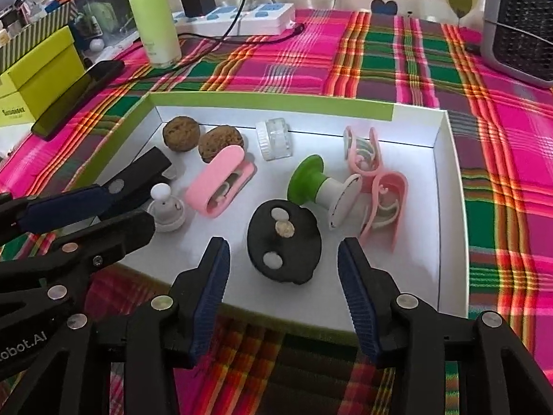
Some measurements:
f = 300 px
### Going by the photo, to move the shallow white box at (428, 261) to where the black disc is, would you go right or left?
Options: right | left
left

### Is the black disc under 6 cm wide?
Options: Yes | No
Yes

